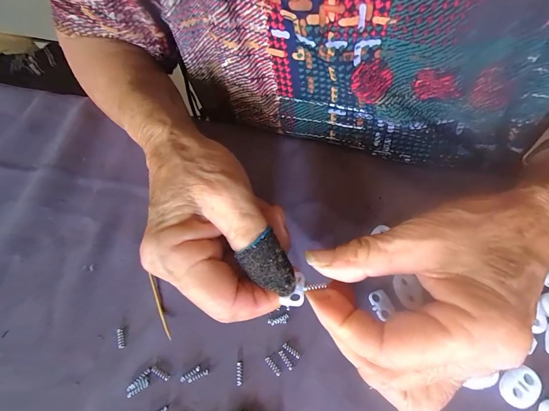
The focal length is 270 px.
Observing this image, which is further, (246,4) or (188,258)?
(246,4)

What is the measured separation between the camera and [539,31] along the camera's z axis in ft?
0.434

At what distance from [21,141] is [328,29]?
11.06 inches

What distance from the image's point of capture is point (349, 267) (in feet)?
0.428

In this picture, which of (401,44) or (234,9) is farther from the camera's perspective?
(234,9)

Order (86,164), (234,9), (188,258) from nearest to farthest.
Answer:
(188,258)
(234,9)
(86,164)

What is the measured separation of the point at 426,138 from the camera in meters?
0.188

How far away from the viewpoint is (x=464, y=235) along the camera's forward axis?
0.120m

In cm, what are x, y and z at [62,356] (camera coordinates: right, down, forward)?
(-12.9, 9.2, 16.6)

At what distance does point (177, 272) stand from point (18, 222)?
0.172 m

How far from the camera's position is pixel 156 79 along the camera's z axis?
22.0cm

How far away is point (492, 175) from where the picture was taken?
19.9 centimetres

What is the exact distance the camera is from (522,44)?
0.138 metres

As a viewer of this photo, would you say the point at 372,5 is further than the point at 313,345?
No

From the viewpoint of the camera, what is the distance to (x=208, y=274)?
0.412 ft

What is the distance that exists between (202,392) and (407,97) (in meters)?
0.218

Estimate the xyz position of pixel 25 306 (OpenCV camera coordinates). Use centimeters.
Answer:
(-16.4, 6.6, 18.0)

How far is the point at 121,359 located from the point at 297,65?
0.699 feet

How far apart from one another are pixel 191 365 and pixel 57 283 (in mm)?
111

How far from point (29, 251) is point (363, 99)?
0.847 ft

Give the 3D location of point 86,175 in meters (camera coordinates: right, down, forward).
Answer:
(-0.156, -0.025, 0.227)

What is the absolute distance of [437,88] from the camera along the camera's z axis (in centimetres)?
16.2

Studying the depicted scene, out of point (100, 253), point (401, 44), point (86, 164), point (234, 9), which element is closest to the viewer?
point (401, 44)
